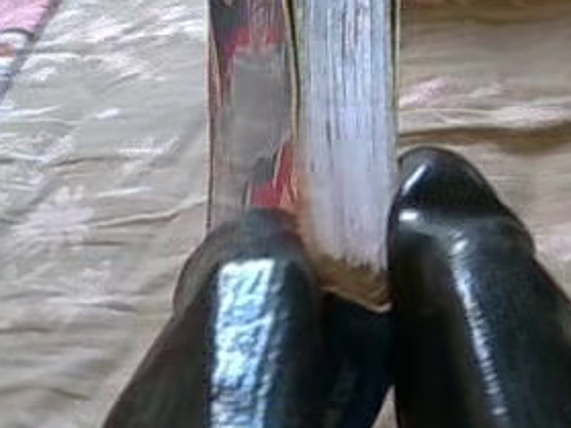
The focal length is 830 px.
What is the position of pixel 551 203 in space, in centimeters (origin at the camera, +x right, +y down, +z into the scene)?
(20.7, -0.7, 62.9)

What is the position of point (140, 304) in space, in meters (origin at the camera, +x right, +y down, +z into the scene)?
(-0.111, 0.070, 0.624)

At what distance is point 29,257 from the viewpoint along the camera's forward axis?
0.697 metres

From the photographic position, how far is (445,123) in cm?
72.8

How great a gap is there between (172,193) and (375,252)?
65.8 cm

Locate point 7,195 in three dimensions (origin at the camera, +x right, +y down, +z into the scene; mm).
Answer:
(-257, -15, 772)

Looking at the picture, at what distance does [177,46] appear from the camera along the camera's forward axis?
0.929m

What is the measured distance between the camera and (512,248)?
7.2cm

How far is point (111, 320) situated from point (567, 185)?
0.370m

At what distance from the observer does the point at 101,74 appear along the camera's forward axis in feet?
2.995

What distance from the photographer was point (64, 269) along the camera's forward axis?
674 millimetres

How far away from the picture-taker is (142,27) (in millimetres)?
975

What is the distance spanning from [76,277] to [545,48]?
482 millimetres

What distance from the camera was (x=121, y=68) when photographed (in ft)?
2.995

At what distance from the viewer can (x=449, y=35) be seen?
2.738 feet
